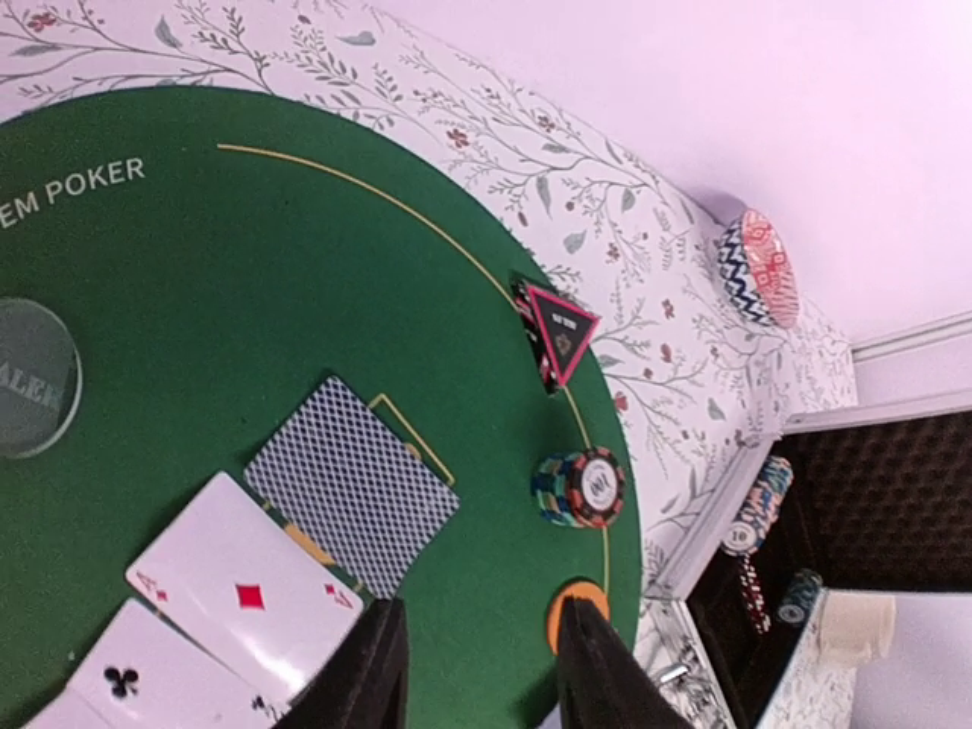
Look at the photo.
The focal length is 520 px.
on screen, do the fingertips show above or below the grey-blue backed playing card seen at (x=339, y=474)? Below.
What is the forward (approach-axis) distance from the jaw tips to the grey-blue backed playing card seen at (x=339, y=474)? Approximately 111 mm.
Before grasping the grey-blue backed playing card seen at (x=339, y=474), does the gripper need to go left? Yes.
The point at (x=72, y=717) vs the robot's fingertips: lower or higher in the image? Lower.
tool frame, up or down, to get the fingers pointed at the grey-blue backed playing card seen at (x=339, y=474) Down.
